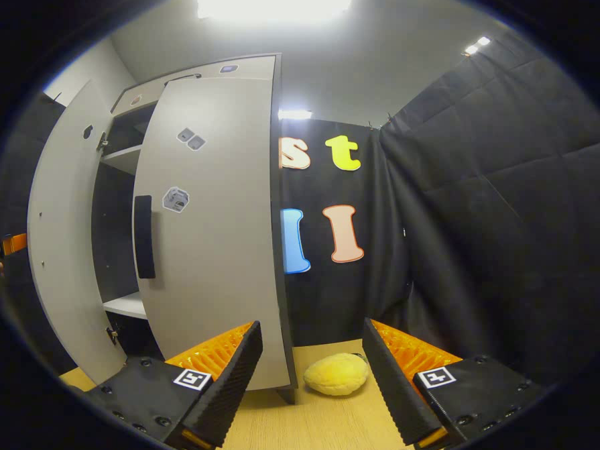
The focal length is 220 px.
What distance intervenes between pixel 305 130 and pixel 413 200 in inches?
28.39

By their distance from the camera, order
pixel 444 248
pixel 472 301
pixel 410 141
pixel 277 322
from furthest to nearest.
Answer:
pixel 410 141, pixel 444 248, pixel 472 301, pixel 277 322

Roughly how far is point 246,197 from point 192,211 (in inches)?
3.80

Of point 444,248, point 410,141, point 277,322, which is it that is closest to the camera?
point 277,322

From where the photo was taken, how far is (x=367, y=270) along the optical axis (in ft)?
3.316

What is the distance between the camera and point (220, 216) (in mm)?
337

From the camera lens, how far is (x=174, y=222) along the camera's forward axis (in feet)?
0.996

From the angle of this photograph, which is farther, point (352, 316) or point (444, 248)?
point (352, 316)

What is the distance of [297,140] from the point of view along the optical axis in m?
1.057

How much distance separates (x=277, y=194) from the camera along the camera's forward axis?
1.227 feet

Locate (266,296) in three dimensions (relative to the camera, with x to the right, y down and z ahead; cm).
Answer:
(-5.9, 14.0, 35.0)

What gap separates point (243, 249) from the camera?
1.131 ft

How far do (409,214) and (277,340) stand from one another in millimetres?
914

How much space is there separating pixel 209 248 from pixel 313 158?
881 mm

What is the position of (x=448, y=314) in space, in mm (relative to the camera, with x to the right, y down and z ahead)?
(636, 436, 683)

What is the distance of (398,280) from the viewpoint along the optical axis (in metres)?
0.979

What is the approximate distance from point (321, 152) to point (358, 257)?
0.645m

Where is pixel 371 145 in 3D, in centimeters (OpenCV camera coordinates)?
(43.1, -55.3, 117.6)

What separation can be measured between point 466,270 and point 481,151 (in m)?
0.527

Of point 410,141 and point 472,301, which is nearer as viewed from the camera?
point 472,301

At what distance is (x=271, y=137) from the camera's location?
381 mm

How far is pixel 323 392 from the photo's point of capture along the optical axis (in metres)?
0.400

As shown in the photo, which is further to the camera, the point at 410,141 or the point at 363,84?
the point at 363,84
